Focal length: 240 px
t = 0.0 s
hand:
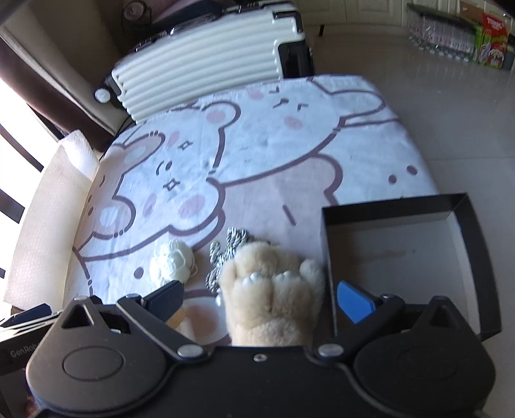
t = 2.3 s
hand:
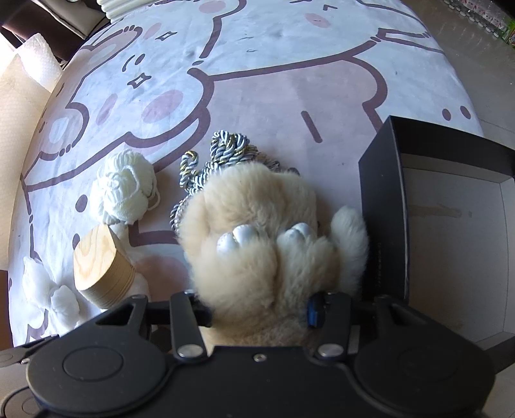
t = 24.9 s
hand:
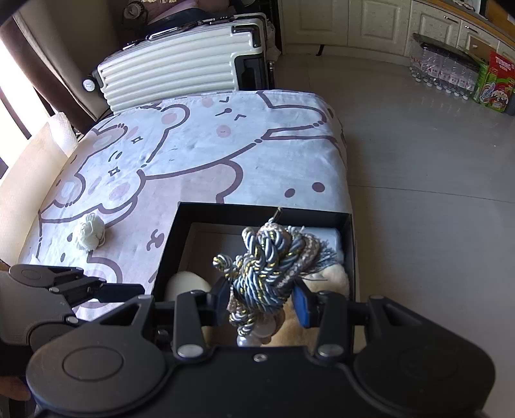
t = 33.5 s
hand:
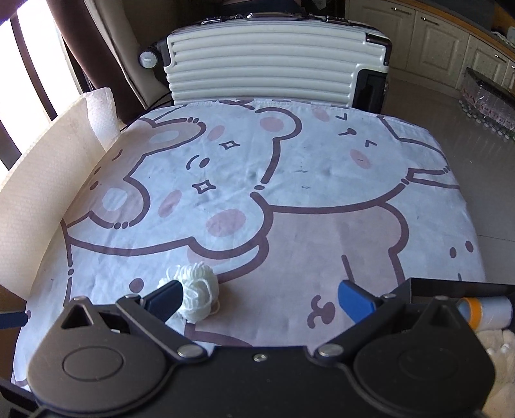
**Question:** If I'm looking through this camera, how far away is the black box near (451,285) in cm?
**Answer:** 17.5

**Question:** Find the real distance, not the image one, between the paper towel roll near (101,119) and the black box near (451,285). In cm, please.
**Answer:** 65.9

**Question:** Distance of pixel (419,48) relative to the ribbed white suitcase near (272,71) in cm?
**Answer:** 106.9

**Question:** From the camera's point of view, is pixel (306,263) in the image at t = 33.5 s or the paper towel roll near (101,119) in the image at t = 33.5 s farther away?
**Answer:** paper towel roll near (101,119) in the image at t = 33.5 s

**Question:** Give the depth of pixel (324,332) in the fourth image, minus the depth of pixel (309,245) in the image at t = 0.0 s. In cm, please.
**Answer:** -8.4

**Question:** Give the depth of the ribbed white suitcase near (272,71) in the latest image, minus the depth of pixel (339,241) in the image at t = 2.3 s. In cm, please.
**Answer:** 29.0

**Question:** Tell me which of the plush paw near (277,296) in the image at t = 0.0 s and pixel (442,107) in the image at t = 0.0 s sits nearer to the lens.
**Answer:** plush paw near (277,296) in the image at t = 0.0 s

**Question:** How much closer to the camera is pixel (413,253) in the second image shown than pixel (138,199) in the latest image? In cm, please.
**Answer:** 17.5

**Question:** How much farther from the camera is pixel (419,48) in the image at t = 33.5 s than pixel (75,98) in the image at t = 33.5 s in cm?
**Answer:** 36.6

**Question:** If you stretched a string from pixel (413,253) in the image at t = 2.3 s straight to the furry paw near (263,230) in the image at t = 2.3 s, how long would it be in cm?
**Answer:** 13.7

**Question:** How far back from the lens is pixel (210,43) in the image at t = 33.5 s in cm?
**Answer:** 37.4

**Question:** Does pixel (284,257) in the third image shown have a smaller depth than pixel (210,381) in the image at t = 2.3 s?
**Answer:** no

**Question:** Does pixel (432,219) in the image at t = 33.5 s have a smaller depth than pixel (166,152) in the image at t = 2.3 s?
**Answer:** no

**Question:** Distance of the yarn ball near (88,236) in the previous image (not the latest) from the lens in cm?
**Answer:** 30.7

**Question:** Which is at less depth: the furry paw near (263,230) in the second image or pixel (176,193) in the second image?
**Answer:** furry paw near (263,230) in the second image

